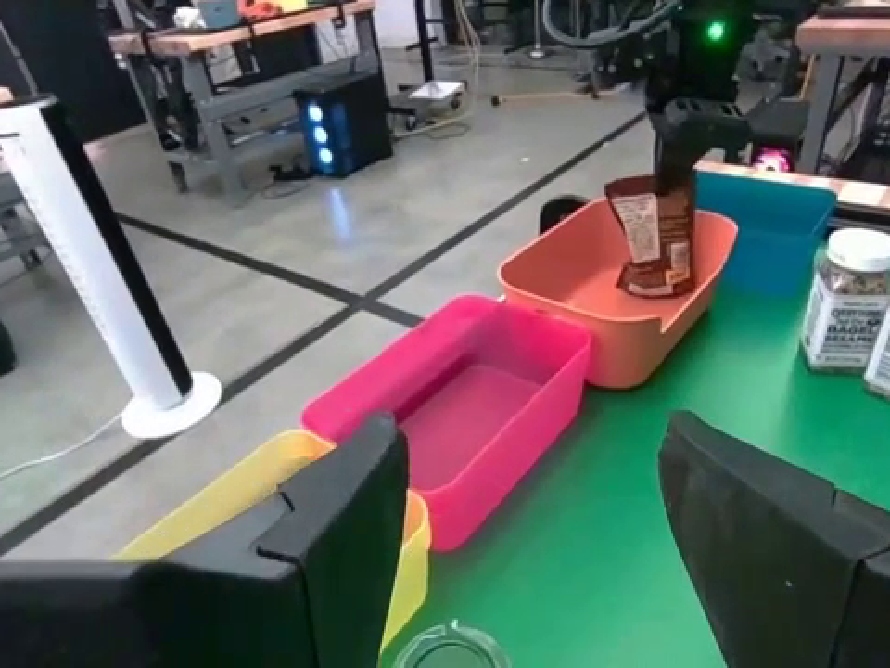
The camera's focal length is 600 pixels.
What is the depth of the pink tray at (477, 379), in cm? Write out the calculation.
True span ≈ 13.9 cm
Edges: (403, 338), (533, 462)
Span in pixels = √((533 - 403)² + (462 - 338)²) = 180 px
Distance = focal length × true span / span in pixels = 600 × 13.9 / 180 = 46.3 cm
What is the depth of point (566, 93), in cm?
465.9
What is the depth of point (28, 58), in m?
3.621
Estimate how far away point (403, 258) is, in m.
2.633
